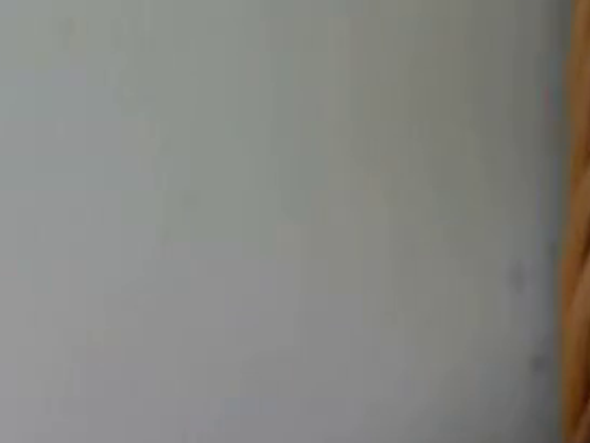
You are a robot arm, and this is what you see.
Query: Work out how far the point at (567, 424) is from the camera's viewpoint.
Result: 119 mm
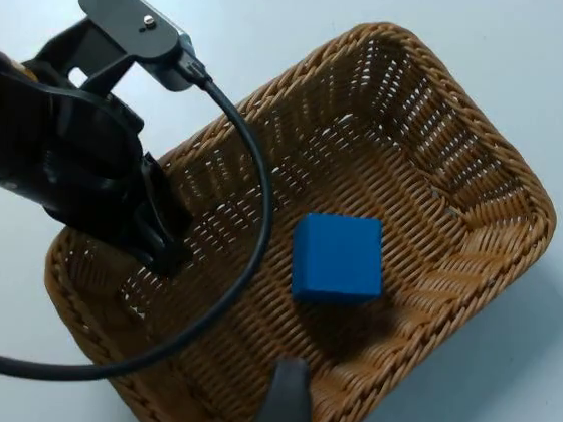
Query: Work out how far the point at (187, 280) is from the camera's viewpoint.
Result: 445 mm
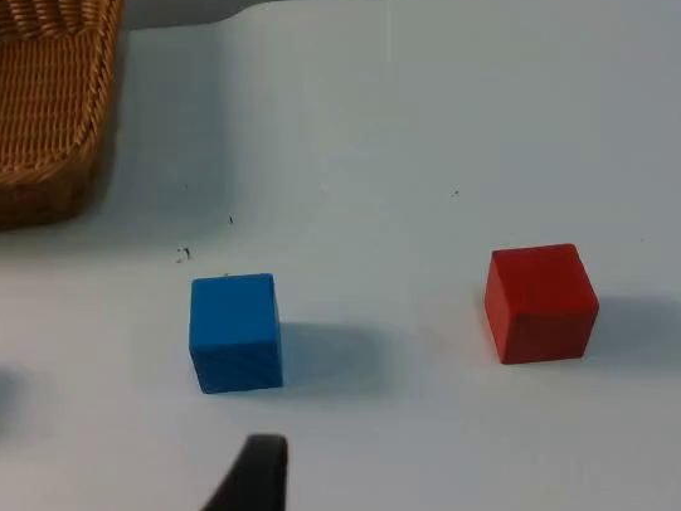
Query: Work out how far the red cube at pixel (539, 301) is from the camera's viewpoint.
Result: 435 mm
